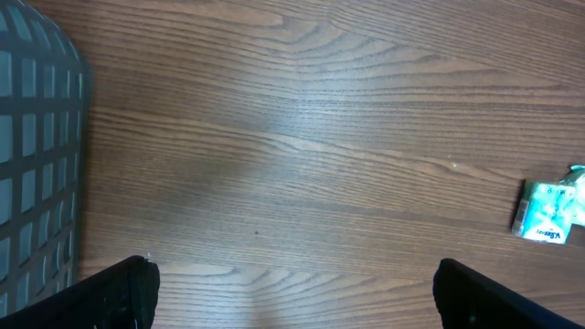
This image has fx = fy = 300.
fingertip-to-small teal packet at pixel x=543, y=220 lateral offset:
32 centimeters to the right
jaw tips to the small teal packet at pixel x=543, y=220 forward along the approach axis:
23 centimeters
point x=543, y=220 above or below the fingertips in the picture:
above
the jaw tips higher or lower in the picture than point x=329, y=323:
higher
